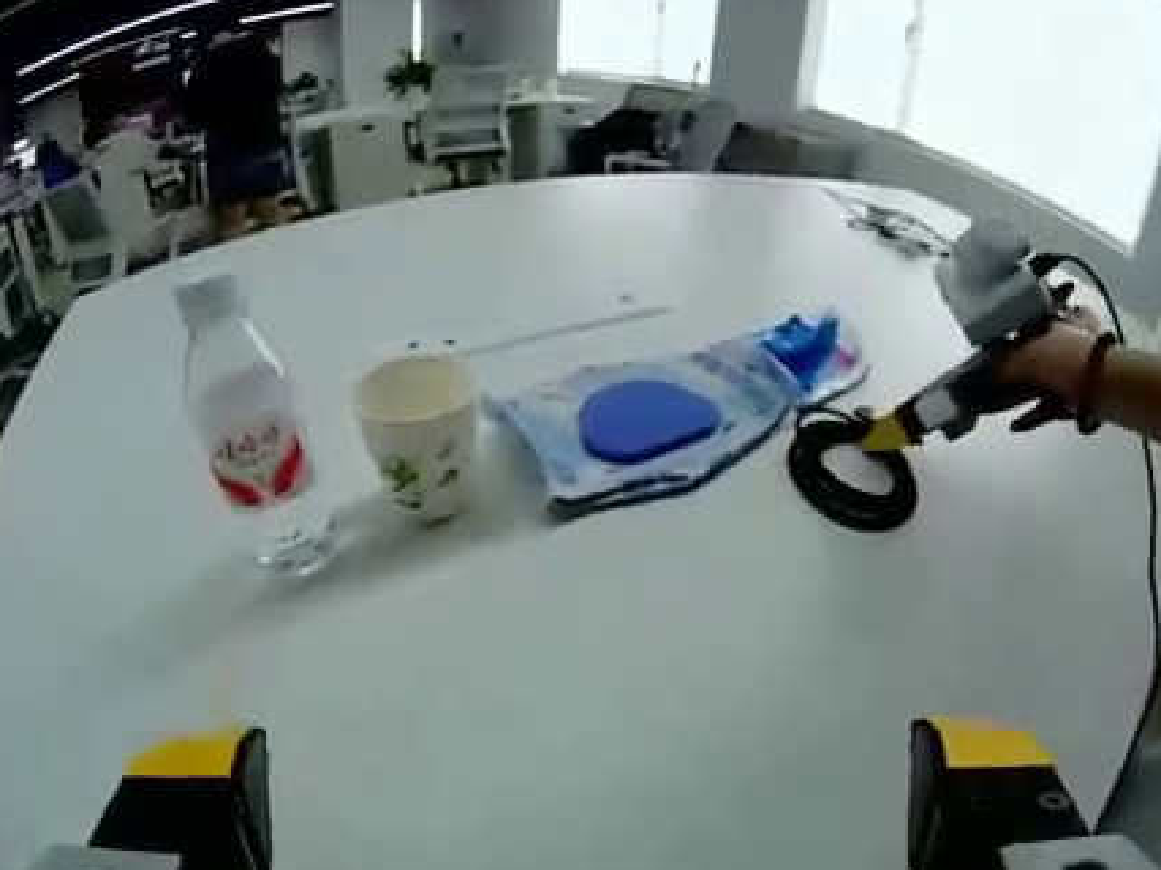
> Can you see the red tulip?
Nope
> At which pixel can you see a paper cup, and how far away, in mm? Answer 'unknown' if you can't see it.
(417, 430), 283mm
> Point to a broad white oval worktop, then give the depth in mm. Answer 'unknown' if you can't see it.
(542, 634), 283mm
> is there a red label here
Yep
